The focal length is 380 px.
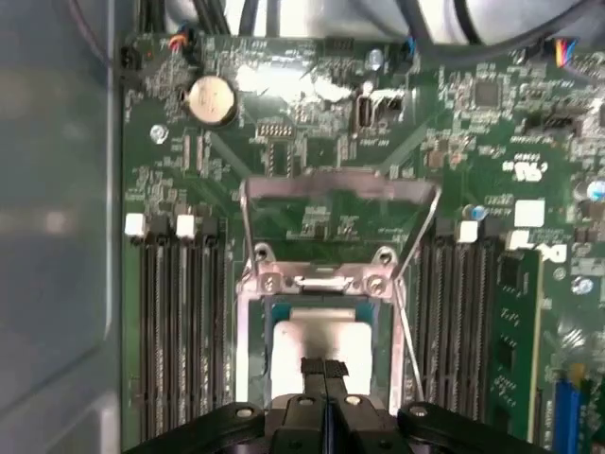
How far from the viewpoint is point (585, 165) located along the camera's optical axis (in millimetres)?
171

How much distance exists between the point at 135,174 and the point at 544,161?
0.612ft

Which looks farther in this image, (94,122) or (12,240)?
(94,122)

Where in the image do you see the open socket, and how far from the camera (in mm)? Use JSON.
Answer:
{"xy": [244, 339], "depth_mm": 170}

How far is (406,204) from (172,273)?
110 mm

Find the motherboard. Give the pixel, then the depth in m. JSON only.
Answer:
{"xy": [285, 79], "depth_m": 0.167}

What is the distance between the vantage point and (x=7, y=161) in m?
0.101

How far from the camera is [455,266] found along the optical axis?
0.552 feet

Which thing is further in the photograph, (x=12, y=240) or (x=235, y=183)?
(x=235, y=183)

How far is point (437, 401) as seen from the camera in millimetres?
173

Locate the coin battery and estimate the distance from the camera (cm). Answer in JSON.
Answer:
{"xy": [212, 99], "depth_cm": 16.1}

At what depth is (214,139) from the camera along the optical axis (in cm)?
16.7

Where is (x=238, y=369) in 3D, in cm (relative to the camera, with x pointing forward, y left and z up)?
(17.1, 2.9, -6.3)

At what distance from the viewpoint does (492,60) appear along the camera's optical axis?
16.8 centimetres

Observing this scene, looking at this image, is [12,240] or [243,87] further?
[243,87]

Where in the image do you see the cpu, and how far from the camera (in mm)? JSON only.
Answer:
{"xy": [316, 338], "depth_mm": 164}

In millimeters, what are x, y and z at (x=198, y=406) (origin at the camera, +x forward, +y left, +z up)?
(171, 48, -80)

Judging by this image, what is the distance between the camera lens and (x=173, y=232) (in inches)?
6.28

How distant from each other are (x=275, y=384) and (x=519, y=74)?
178 mm

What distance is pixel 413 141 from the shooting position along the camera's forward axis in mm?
169
